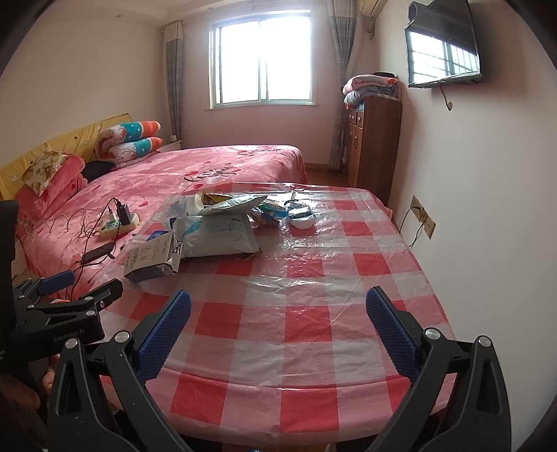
Compared with pixel (x=160, y=315), pixel (x=248, y=233) is farther from the lens by 0.29 m.
From the lens, pixel (x=156, y=119) is about 2.45 m away.
Between pixel (x=385, y=172) and pixel (x=248, y=233), the distance is 1.57 m.
Pixel (x=247, y=82) lies at roughly 2.38 m from the camera.
